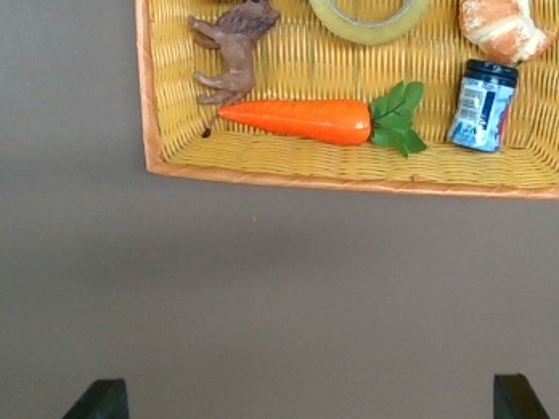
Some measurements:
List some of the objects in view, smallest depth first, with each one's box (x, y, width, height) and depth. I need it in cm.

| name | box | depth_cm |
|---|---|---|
| blue plastic bottle | [450, 59, 67, 94] | 54.9 |
| orange toy carrot | [217, 82, 209, 74] | 56.9 |

